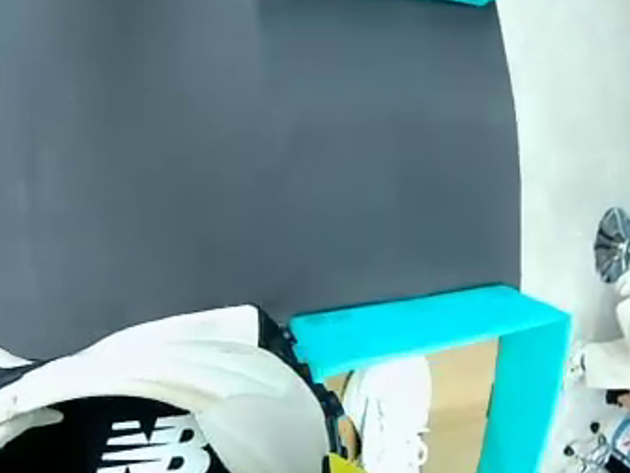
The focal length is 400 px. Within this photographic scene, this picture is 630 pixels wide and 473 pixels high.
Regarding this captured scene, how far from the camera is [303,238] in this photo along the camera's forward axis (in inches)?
17.22

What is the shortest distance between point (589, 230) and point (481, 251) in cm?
147.5

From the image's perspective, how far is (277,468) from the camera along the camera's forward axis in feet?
0.265

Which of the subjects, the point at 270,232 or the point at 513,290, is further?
the point at 513,290

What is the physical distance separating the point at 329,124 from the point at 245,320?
1.054 feet

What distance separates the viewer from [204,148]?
1.324ft

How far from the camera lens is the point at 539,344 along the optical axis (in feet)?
1.381

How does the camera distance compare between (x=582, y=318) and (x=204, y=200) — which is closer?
(x=204, y=200)

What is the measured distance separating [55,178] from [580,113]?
189.6cm

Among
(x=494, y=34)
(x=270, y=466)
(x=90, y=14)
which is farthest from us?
(x=494, y=34)

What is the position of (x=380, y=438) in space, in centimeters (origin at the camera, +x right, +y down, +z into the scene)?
(7.5, 22.2, 39.1)

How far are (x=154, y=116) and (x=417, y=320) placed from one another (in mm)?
357

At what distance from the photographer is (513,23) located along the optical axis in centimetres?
131.8

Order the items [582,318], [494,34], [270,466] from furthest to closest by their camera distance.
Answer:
[582,318], [494,34], [270,466]

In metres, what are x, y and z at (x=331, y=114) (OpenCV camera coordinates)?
(0.019, -0.138, 0.428)

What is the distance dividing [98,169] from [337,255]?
0.942ft

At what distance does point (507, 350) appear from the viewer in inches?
19.13

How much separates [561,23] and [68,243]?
6.594ft

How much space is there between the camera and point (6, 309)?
0.366 m

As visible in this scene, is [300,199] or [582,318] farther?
[582,318]

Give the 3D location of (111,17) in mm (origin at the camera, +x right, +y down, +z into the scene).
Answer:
(-227, -267, 360)

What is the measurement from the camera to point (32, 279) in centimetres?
37.3

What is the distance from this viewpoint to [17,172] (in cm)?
35.6
